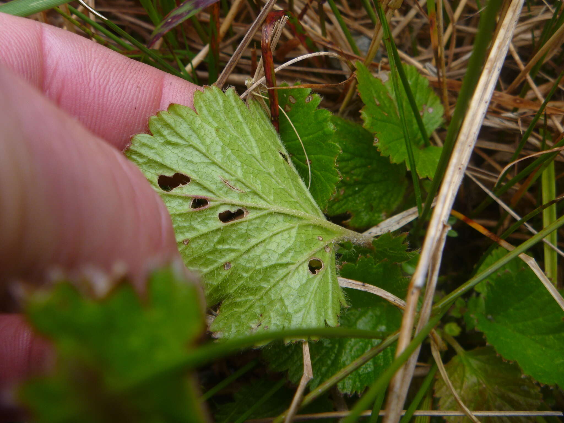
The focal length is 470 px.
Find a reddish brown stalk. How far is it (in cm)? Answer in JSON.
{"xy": [271, 63], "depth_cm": 7.5}
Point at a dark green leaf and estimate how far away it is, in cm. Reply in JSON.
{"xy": [312, 141], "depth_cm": 7.9}
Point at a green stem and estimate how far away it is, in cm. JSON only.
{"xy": [550, 220], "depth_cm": 8.7}
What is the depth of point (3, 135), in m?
0.044
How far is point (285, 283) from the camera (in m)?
0.072
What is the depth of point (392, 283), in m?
0.076
